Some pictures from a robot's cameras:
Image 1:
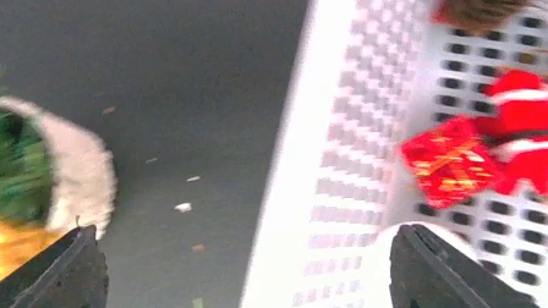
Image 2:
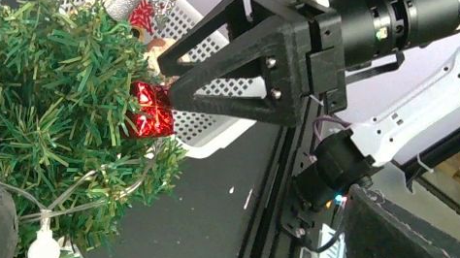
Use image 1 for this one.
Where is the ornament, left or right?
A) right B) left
A) right
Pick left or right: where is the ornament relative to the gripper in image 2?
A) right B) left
B) left
